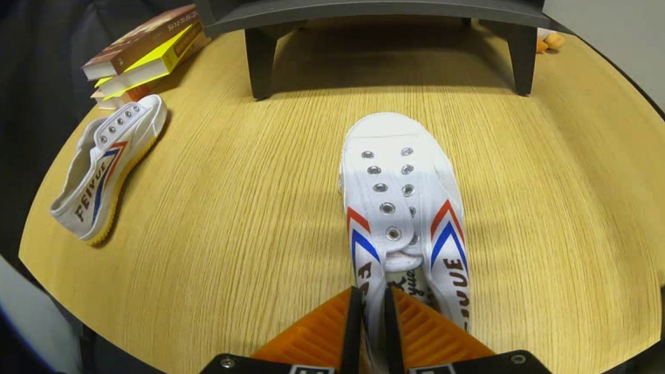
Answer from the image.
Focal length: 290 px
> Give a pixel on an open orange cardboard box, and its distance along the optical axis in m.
I can't spot any open orange cardboard box.
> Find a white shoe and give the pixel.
(x=404, y=218)
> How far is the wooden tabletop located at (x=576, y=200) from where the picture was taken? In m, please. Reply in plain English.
It's 0.181 m away.
